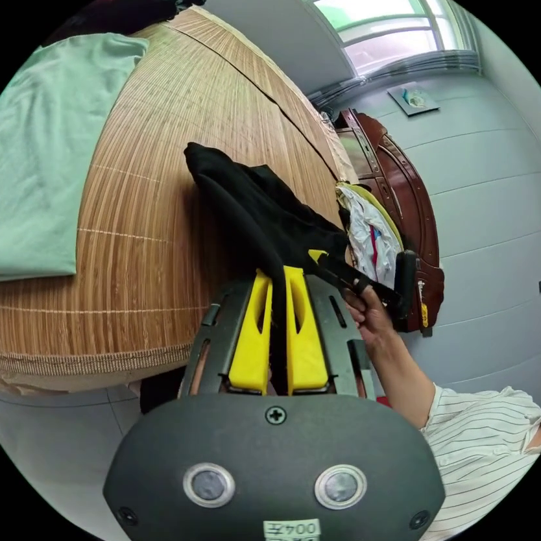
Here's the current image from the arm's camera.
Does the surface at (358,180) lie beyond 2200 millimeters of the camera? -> No
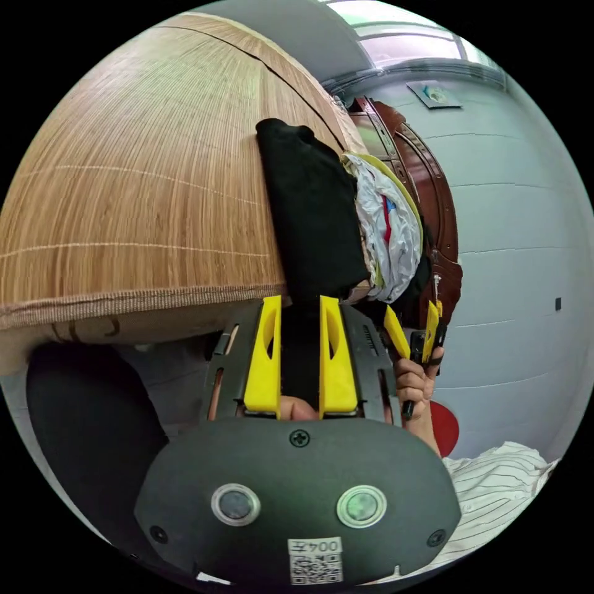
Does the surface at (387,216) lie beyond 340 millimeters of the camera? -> Yes
